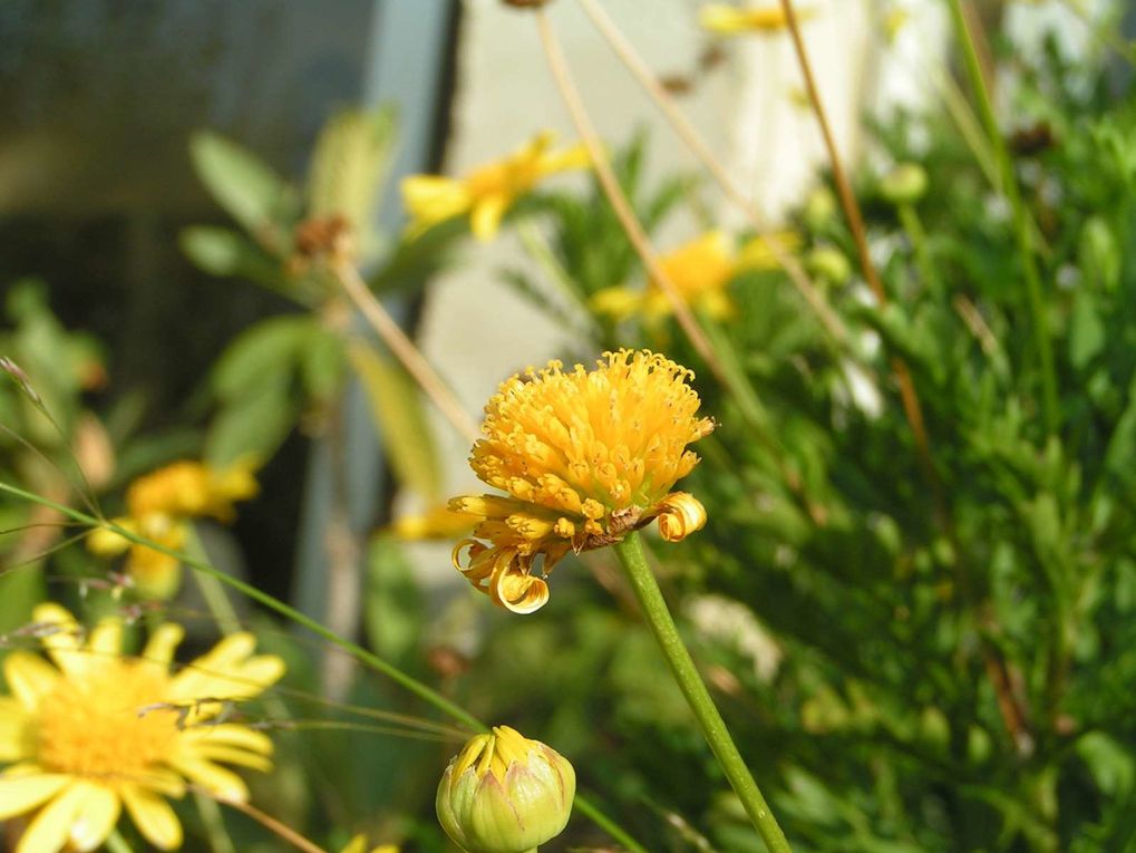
### What's the yellow disc florets at pixel (x=580, y=468)'s width? (in cm) Just the number.
1.9

### Measure the width of the flower center at pixel (x=107, y=723) from the image. (in cm) Just the number.
1.5

### Estimate the distance that separates the yellow disc florets at pixel (x=580, y=468) and the flower center at pixel (x=107, y=723). (in cm) Just the number.
7.3

